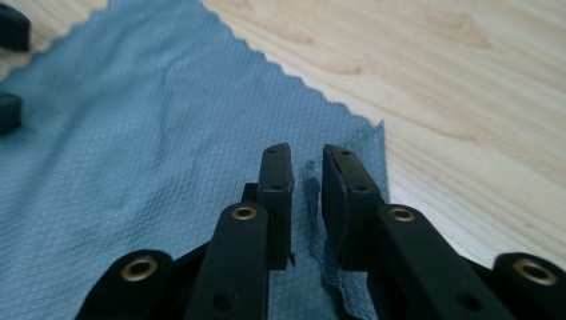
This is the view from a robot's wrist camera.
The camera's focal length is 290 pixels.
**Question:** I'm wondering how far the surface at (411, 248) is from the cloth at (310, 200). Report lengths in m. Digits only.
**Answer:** 0.052

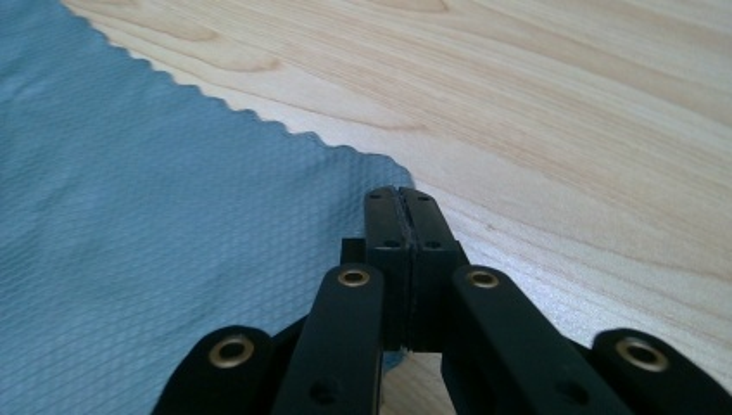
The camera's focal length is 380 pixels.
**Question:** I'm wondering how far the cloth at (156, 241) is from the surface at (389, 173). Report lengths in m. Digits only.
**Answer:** 0.077

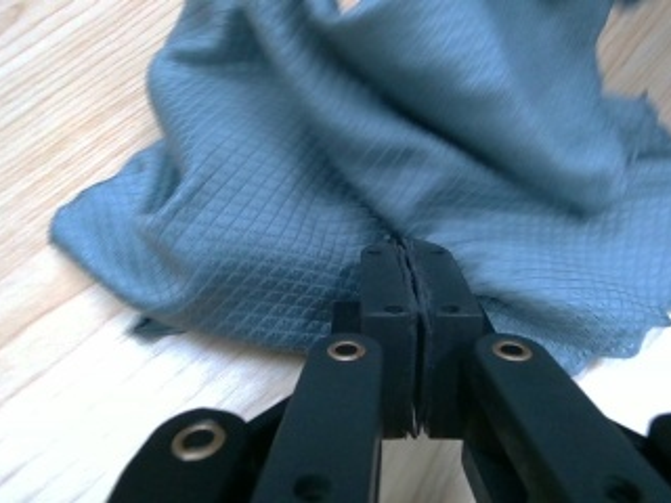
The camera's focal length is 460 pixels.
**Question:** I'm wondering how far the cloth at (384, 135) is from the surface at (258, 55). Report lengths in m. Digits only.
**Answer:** 0.038

